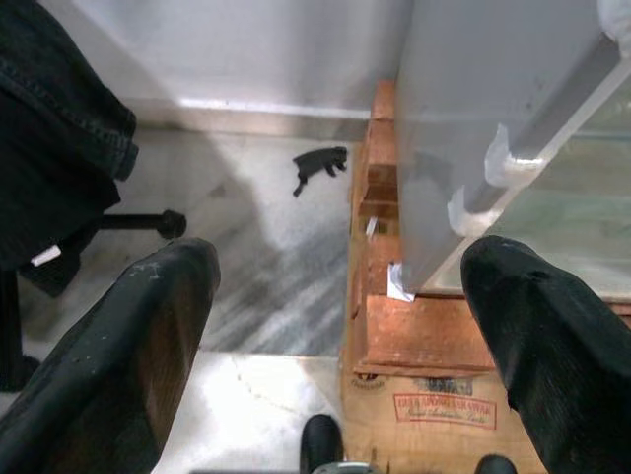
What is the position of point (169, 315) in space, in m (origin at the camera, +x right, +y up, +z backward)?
(-0.026, -0.014, -0.069)

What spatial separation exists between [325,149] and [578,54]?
73.6 cm

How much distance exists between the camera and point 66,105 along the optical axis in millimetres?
407

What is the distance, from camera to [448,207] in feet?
1.231

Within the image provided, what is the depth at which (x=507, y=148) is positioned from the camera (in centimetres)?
26.1

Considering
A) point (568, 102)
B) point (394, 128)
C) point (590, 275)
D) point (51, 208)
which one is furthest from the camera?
point (394, 128)

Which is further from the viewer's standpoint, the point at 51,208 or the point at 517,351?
the point at 51,208

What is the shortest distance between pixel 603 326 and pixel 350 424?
690 millimetres

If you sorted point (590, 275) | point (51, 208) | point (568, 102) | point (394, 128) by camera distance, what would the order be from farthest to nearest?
point (394, 128) → point (590, 275) → point (51, 208) → point (568, 102)

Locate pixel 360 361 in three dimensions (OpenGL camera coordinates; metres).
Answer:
(0.063, -0.187, -0.602)

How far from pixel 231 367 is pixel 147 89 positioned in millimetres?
593

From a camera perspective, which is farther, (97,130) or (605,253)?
(605,253)

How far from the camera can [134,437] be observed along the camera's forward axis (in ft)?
0.206

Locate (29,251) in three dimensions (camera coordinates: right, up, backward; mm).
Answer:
(-268, -14, -371)

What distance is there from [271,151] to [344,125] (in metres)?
0.174

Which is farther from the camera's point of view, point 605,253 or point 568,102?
point 605,253

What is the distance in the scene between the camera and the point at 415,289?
54.6 centimetres

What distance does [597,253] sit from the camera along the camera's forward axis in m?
0.543

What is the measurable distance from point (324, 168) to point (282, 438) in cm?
54.5

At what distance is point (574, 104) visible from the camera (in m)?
0.215

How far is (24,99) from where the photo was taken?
14.29 inches

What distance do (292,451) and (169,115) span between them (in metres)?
0.726

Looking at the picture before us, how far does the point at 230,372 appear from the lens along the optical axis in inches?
28.37
